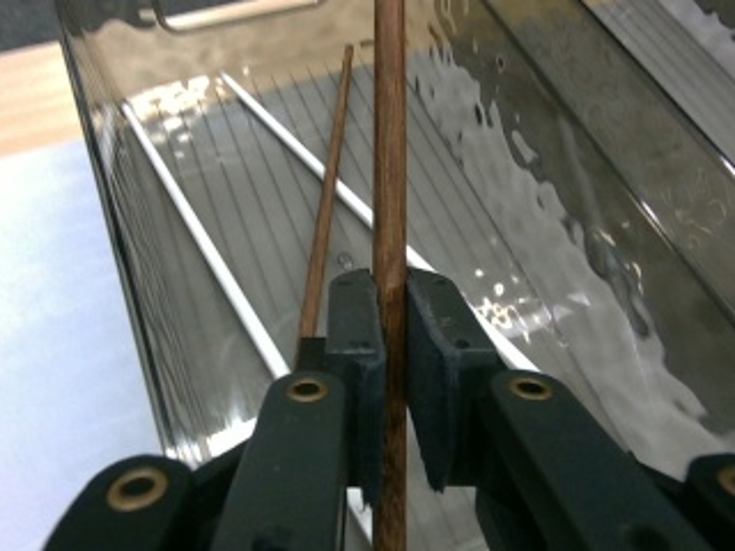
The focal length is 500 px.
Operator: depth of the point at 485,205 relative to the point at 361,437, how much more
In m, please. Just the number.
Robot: 0.16
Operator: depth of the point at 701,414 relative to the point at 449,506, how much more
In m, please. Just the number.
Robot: 0.03
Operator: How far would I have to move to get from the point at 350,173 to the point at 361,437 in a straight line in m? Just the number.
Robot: 0.18
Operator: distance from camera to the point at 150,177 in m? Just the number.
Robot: 0.22
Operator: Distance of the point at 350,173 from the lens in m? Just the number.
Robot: 0.24
